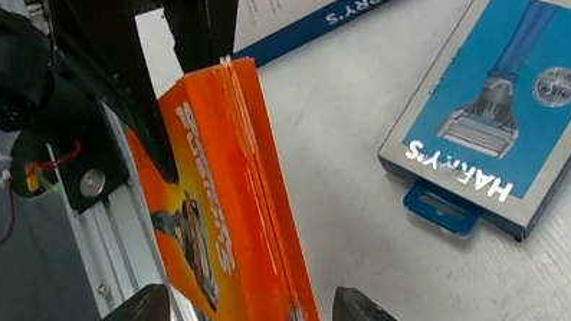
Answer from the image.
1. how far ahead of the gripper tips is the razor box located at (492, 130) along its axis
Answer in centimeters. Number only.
20.7
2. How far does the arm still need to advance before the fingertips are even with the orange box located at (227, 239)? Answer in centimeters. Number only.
3.5
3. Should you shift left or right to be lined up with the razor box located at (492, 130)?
right
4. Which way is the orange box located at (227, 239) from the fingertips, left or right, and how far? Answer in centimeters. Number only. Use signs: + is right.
-0.5
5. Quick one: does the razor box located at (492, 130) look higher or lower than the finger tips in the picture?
higher
